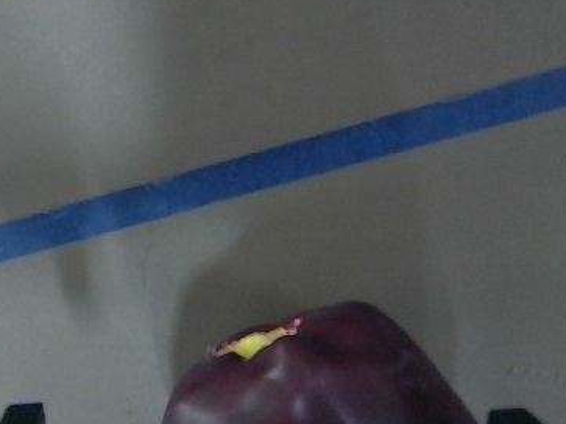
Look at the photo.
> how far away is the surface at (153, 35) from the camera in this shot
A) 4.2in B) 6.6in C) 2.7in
B
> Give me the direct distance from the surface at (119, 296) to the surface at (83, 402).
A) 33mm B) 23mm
A
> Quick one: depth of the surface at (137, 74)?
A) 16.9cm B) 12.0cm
A
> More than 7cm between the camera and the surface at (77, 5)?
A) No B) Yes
B
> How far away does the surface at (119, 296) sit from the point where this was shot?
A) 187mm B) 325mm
A
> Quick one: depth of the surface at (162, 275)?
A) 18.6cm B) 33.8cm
A
